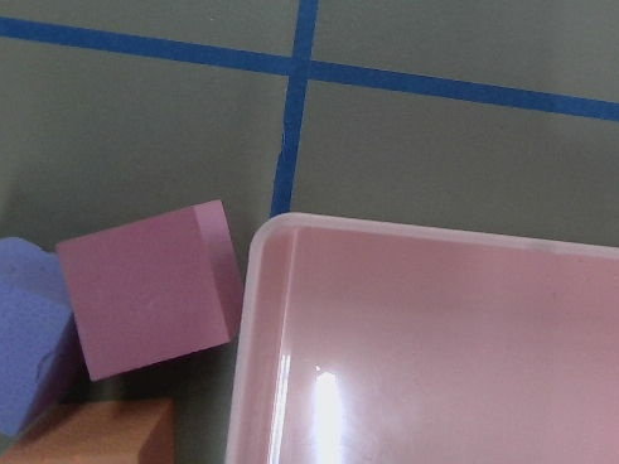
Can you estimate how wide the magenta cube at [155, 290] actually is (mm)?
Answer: The magenta cube at [155, 290]: about 73 mm.
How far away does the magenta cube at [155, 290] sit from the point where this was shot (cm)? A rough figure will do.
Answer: Estimated at 25 cm.
